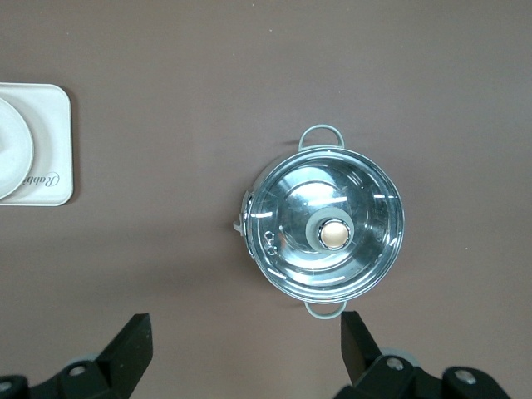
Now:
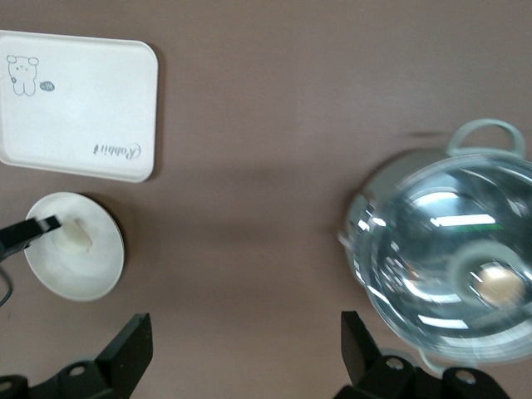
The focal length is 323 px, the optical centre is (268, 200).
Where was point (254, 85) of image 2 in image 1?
[156, 115]
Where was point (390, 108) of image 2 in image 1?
[264, 125]
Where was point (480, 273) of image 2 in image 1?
[323, 229]
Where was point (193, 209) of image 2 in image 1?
[113, 224]
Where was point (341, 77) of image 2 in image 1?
[224, 104]
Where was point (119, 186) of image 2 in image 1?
[40, 212]
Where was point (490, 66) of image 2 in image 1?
[328, 90]
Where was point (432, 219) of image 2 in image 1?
[306, 205]
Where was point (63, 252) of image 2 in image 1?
out of view
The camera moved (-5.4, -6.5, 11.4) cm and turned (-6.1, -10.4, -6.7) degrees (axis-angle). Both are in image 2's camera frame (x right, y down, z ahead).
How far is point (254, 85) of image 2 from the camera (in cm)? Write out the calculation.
Same point in image 1: (156, 115)
Lens distortion: small
Corrected for the turn = (156, 115) rotated by (6.1, 10.4, 6.7) degrees = (228, 72)
Shift in x = 228 − 254 = -26 px
Pixels from centre = 228 − 268 = -40 px
Depth = (focal length × move right − pixels from centre × move ahead) / shift = (323 × (-5.4) − (-40) × 11.4) / (-26) = (-1744.2 − (-456)) / (-26) = -1288.2 / (-26) = 49.5 cm
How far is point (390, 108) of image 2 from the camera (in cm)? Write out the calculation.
Same point in image 1: (264, 125)
Lens distortion: small
Corrected for the turn = (264, 125) rotated by (6.1, 10.4, 6.7) degrees = (335, 90)
Shift in x = 335 − 390 = -55 px
Pixels from centre = 335 − 268 = 67 px
Depth = (focal length × move right − pixels from centre × move ahead) / shift = (323 × (-5.4) − 67 × 11.4) / (-55) = (-1744.2 − 763.8) / (-55) = -2508 / (-55) = 45.6 cm
